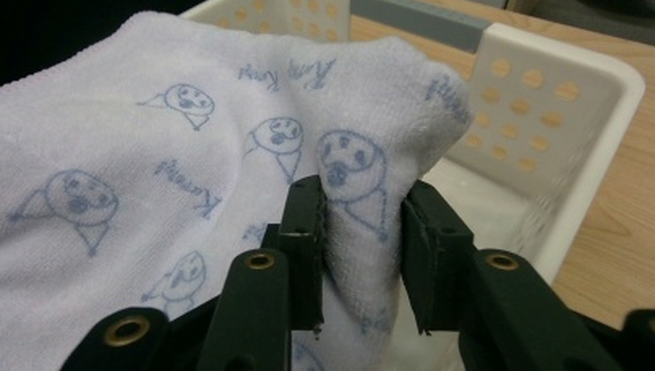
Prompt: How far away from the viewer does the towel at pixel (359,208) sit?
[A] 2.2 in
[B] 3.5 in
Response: [B] 3.5 in

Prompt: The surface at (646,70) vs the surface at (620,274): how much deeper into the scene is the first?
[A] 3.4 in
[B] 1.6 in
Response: [A] 3.4 in

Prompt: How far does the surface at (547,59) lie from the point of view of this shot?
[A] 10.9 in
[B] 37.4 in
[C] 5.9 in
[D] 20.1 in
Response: [C] 5.9 in

